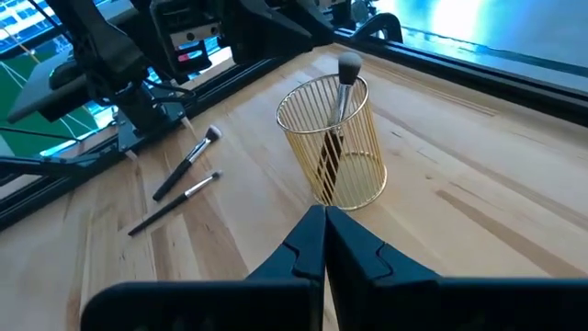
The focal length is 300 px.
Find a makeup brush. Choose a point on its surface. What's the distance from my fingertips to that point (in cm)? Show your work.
Where the fingertips would meet: pixel (329, 217), depth: about 10.9 cm
Makeup brush: pixel (213, 133), depth: about 46.2 cm
Forward = object depth - fingertip depth = 46.2 - 10.9 = 35.3 cm
Right of the fingertips: about -14.4 cm
Down from the fingertips: about -6.9 cm
Distance = sqrt(forward^2 + right^2 + down^2) = sqrt(35.3^2 + (-14.4)^2 + (-6.9)^2) = 38.7 cm
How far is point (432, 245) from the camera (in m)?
0.24
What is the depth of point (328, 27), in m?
0.21
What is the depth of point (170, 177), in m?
0.41
